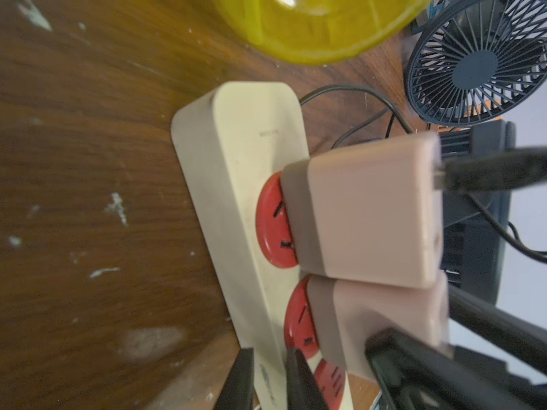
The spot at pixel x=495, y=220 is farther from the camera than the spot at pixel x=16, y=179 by 8 centimetres.
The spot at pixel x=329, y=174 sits 8 centimetres from the camera.
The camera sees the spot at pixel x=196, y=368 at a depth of 9 centimetres.
